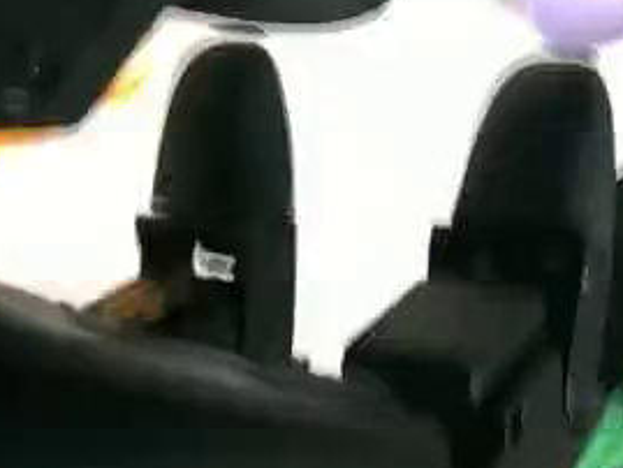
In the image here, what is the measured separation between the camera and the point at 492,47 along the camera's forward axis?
0.413 m

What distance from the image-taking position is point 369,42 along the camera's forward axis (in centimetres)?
36.2

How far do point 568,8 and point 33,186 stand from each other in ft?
0.774

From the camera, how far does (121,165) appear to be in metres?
0.341

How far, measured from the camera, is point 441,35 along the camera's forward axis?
1.259 feet

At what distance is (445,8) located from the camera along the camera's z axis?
1.218ft

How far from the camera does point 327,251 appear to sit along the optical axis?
0.478m

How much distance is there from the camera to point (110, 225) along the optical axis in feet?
1.193

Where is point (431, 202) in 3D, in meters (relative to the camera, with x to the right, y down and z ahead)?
(0.068, -0.018, 0.505)

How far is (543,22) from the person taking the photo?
38.2 centimetres

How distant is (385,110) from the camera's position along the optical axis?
1.329 ft

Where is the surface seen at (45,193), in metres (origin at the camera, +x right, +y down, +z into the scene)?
(-0.090, -0.014, 0.332)

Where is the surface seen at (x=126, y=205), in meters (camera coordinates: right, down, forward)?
(-0.068, -0.011, 0.360)
